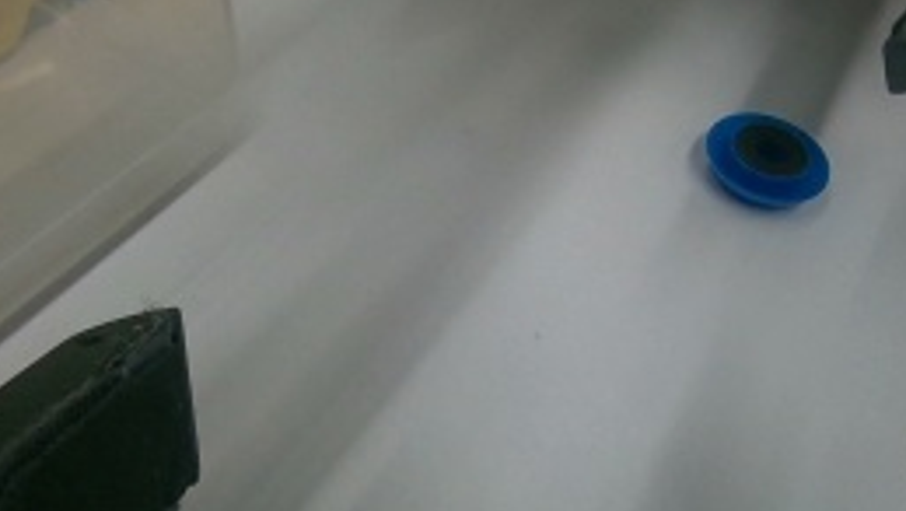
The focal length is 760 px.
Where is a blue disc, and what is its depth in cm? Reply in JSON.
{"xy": [767, 162], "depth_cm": 17.5}
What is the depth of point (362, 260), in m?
0.159
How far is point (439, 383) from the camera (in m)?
0.144
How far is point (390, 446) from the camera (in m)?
0.136
